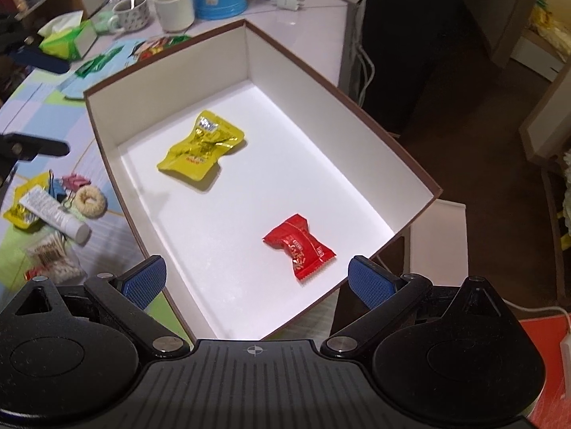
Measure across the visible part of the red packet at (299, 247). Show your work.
Real span: about 6.8 cm
Endpoints: (279, 224), (318, 269)
Span in pixels = sqrt((318 - 279)^2 + (269 - 224)^2) = 60 px
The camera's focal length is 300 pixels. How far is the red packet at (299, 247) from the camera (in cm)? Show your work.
Depth = focal length * real span / span in pixels = 300 * 6.8 / 60 = 34.0 cm
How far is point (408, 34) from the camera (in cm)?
77.9
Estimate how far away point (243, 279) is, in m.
0.321
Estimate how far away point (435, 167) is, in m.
1.255
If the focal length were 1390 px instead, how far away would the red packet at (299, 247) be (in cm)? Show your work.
Depth = focal length * real span / span in pixels = 1390 * 6.8 / 60 = 157.5 cm
